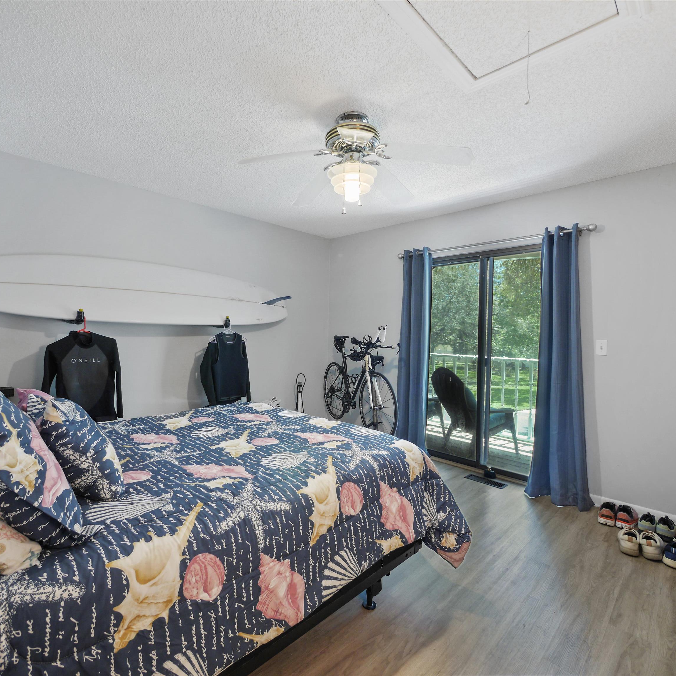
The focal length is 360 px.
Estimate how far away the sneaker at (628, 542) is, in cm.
221.6
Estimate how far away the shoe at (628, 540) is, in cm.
221.6
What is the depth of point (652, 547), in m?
2.130
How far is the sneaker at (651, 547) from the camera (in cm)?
218.3
